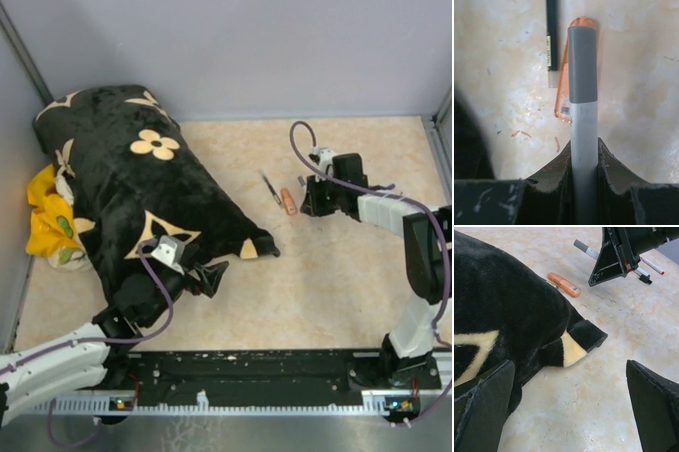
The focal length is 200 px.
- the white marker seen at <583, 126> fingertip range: 6.4 cm
